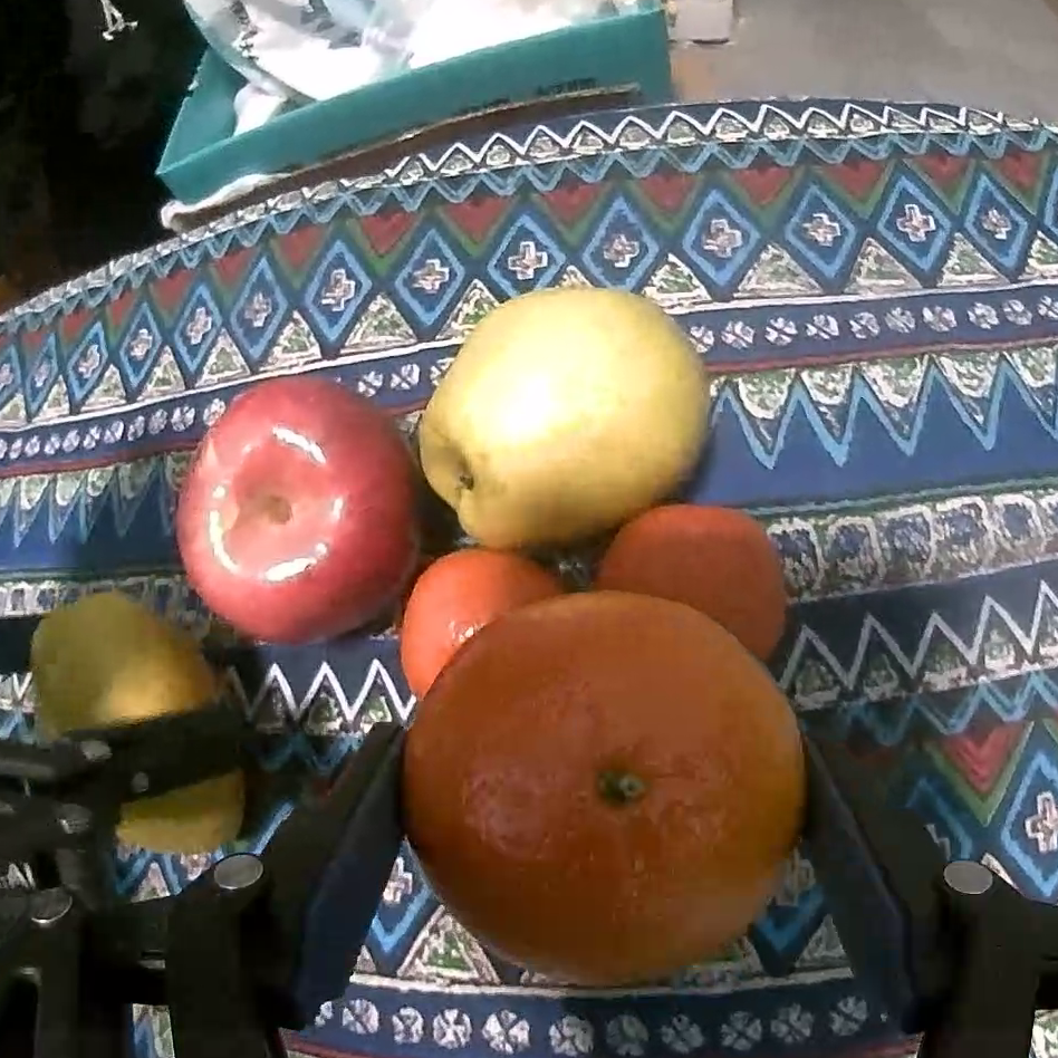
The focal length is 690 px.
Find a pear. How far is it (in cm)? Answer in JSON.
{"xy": [571, 409], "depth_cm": 14.9}
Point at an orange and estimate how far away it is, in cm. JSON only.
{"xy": [603, 771], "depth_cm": 8.6}
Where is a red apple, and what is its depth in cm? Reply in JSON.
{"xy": [298, 540], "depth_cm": 15.6}
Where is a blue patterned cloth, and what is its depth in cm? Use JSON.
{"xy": [968, 424], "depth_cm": 18.9}
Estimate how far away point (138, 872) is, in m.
0.176
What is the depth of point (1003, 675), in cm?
16.2
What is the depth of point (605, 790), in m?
0.086
